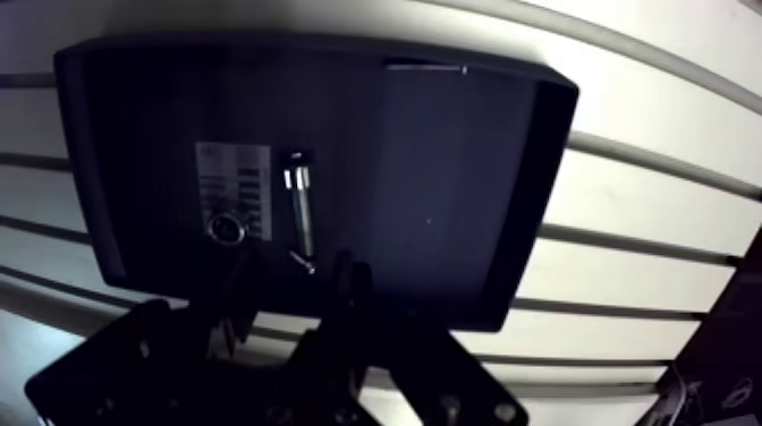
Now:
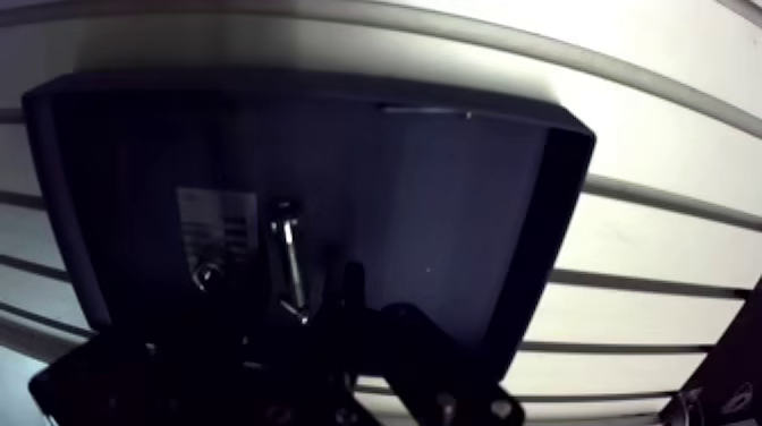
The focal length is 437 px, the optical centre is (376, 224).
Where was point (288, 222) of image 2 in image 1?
[300, 169]
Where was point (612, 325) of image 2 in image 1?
[606, 285]
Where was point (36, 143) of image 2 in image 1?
[64, 99]
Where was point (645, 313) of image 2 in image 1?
[637, 274]
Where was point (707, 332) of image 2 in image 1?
[699, 299]
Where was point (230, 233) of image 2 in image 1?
[244, 186]
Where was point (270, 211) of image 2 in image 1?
[283, 161]
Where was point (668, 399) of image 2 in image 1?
[664, 369]
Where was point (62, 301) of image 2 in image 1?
[81, 265]
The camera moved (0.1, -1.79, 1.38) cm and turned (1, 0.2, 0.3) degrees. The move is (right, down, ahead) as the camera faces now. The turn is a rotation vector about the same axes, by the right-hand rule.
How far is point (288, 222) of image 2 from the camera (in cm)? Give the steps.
In image 1: (300, 169)
Lens distortion: small
With the camera's turn undone = (300, 169) rotated by (-1, -0.2, -0.3) degrees = (298, 177)
Parallax in y = 177 - 222 = -45 px
Pixels from centre = 177 - 224 = -47 px
Depth = (focal length * move down - pixels from centre * move ahead) / parallax = (437 * (-1.79) - (-47) * 1.38) / (-45) = (-782.23 - (-64.86)) / (-45) = -717.37 / (-45) = 15.9 cm
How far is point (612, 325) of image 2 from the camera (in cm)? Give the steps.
In image 1: (606, 285)
Lens distortion: too large to triangulate
Depth by eye ≈ 21.5 cm
